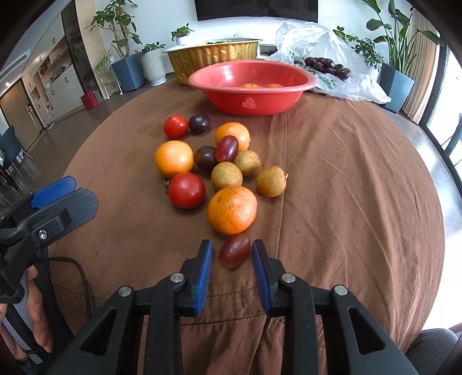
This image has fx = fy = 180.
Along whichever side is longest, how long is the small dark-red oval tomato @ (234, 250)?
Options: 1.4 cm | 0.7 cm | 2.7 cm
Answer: 2.7 cm
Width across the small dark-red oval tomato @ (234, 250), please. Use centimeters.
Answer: 1.9 cm
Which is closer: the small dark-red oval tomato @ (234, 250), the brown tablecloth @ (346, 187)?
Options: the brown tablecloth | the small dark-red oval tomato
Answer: the small dark-red oval tomato
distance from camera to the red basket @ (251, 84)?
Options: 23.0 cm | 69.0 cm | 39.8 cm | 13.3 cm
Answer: 23.0 cm
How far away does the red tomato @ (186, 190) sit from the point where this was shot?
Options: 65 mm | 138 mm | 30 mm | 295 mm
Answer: 138 mm
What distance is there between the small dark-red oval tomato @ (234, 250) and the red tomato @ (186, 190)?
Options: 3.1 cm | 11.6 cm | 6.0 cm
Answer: 6.0 cm
